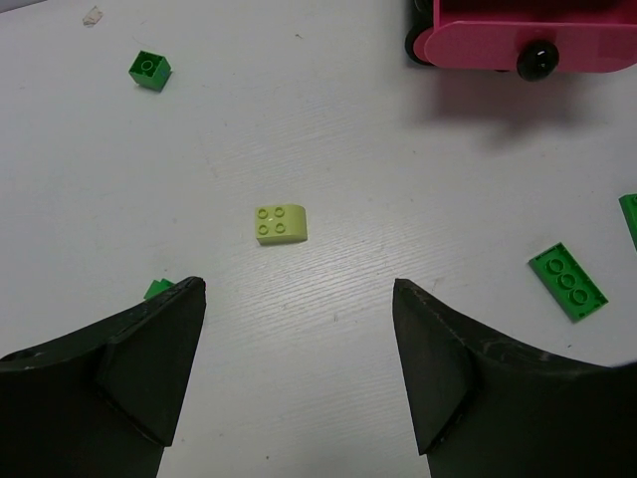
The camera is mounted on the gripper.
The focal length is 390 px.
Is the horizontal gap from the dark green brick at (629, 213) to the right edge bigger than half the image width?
no

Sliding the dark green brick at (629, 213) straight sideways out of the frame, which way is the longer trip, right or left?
left

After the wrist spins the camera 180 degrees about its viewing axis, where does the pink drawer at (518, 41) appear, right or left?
left

